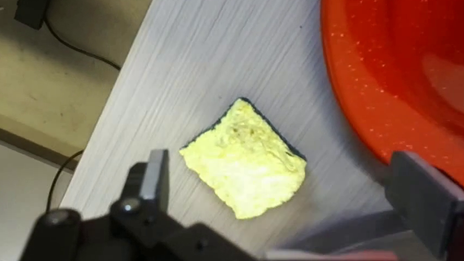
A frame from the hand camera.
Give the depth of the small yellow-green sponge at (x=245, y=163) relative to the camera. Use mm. ~237mm
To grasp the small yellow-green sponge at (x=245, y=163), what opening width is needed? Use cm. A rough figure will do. ~6cm
